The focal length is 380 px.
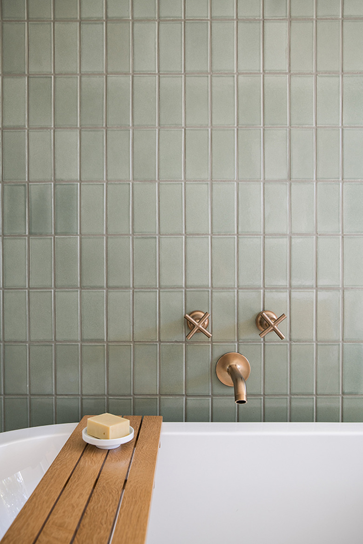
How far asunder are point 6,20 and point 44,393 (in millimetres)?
1255

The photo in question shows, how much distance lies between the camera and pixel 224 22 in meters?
1.25

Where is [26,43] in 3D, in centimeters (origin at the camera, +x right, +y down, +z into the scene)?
(-51, -76, 126)

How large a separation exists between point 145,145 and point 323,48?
67cm

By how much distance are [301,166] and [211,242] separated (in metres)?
0.39

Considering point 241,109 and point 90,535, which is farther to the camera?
point 241,109

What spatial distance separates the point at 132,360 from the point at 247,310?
42 centimetres

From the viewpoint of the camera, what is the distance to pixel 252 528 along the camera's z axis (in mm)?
1104

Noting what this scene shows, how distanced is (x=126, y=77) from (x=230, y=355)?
986 millimetres

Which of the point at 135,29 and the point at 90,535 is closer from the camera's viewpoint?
the point at 90,535

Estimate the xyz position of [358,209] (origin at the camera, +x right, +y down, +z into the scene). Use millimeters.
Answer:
(595, -210, 1273)

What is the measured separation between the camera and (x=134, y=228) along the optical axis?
1.27 m

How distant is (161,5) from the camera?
1246 mm

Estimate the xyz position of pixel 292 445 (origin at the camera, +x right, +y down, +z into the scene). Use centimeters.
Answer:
(34, 52, 114)

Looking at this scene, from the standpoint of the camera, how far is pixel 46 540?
0.65 meters

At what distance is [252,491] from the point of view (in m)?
1.12

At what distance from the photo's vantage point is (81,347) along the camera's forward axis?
1.28m

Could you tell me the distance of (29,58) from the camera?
1263mm

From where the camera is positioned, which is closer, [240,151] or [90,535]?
[90,535]

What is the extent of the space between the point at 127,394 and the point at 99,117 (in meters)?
0.93

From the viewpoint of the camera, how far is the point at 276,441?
3.76 feet
